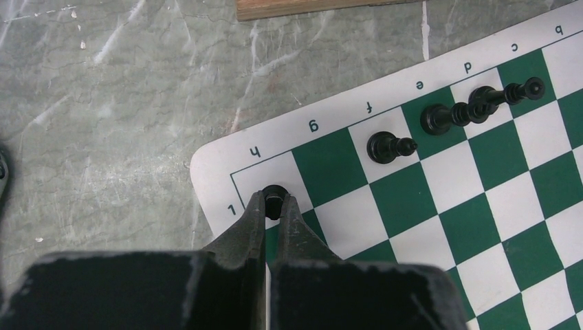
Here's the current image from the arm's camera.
**Question:** please estimate depth for the board at pixel <447, 167>
In centimeters, please.
**Answer:** 19.0 centimeters

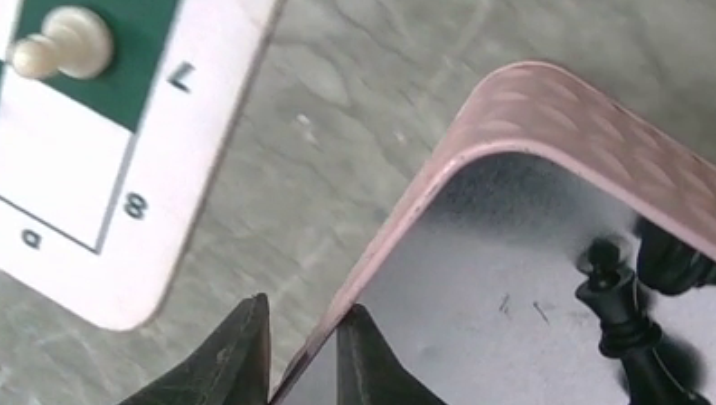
**Question:** please estimate depth for the spot at pixel <393, 65>
In centimeters, please.
**Answer:** 16.4 centimeters

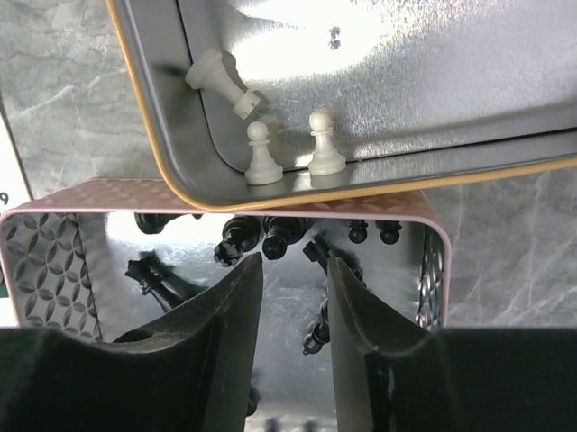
**Question:** please estimate depth for the yellow-rimmed tin at pixel <460, 72>
In centimeters, please.
**Answer:** 15.0 centimeters

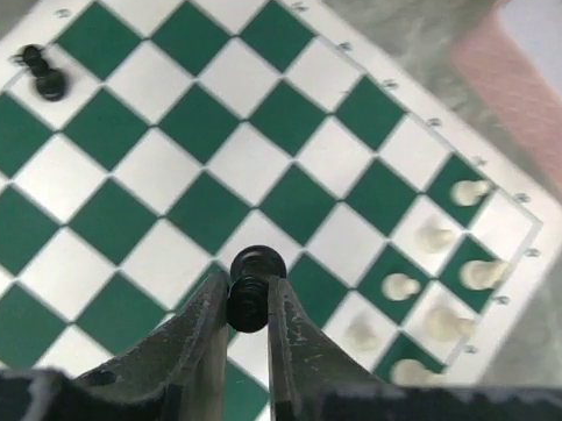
**Question:** please estimate depth for the spot at pixel <200, 322>
In centimeters, please.
**Answer:** 10.1 centimeters

